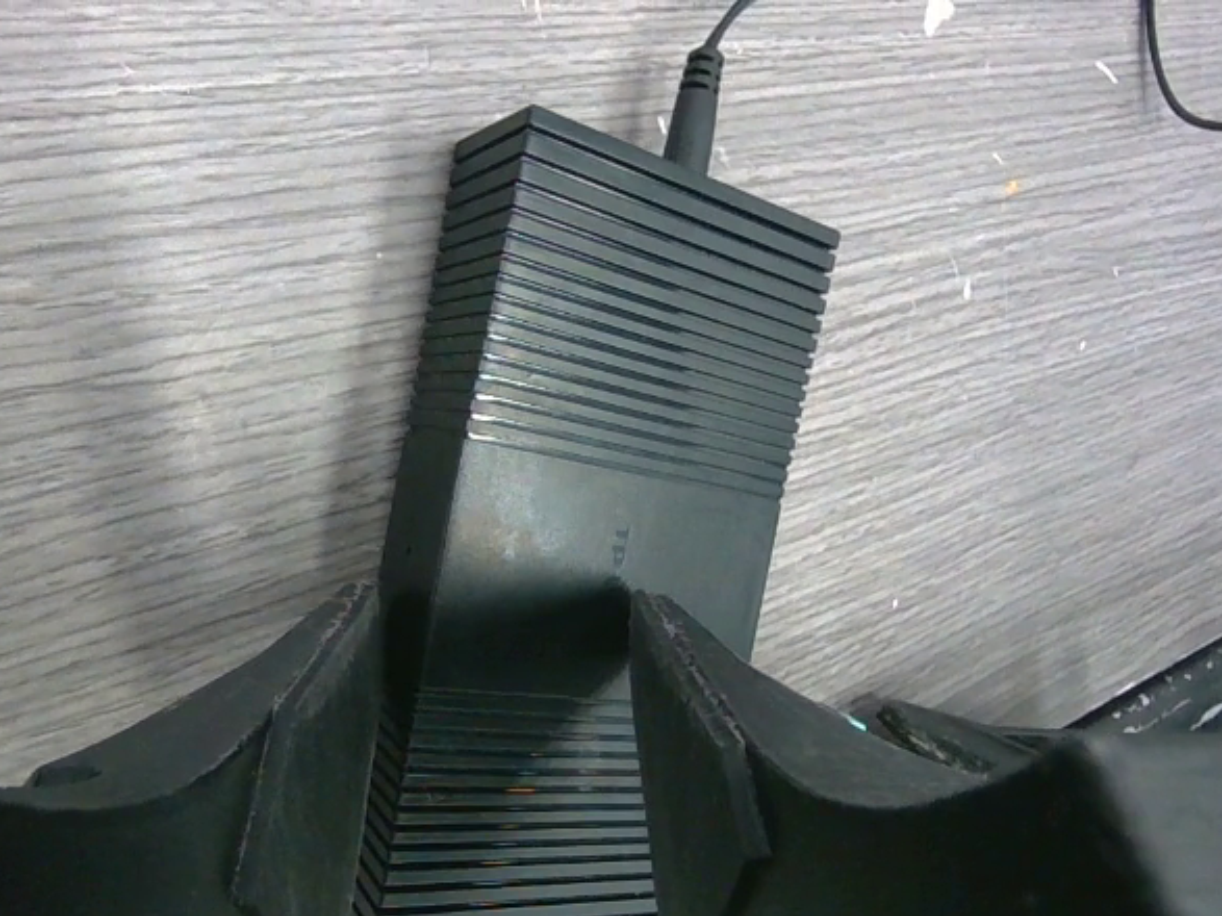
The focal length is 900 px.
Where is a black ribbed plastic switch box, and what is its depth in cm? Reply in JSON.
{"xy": [631, 282], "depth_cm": 14.3}
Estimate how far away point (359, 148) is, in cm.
14.8
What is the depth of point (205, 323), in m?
0.140
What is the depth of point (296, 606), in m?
0.151
